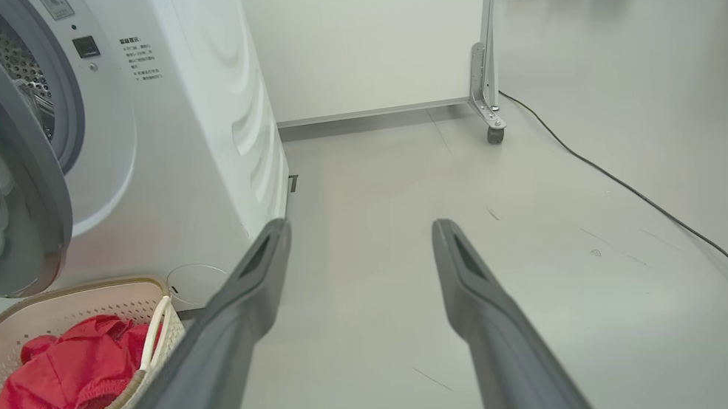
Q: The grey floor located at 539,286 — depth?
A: Roughly 62.0 cm.
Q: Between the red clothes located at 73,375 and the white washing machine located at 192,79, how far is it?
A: Roughly 41.0 cm.
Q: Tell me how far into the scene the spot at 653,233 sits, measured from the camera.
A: Roughly 67.9 cm.
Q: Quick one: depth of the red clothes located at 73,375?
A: Roughly 44.8 cm.
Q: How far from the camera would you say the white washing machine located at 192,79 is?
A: Roughly 40.1 cm.
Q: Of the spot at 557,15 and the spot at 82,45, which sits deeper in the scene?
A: The spot at 557,15.
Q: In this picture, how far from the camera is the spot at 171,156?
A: Roughly 43.1 cm.
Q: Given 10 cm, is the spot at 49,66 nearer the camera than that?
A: No.
